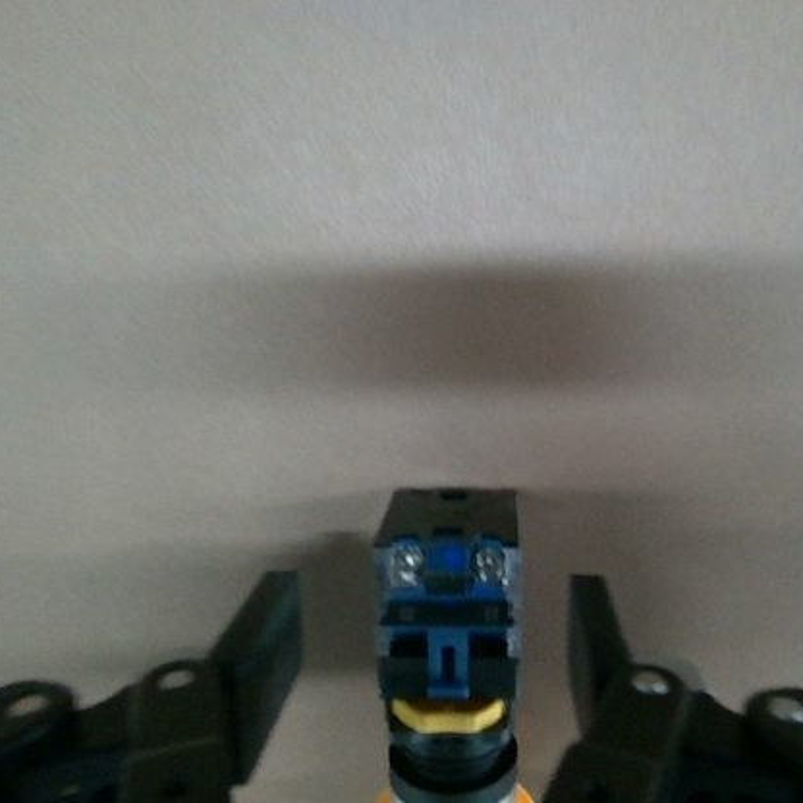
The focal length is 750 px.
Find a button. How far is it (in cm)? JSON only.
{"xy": [448, 618], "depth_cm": 14.7}
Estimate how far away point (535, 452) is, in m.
0.176
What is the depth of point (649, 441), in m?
0.176
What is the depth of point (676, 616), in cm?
18.1
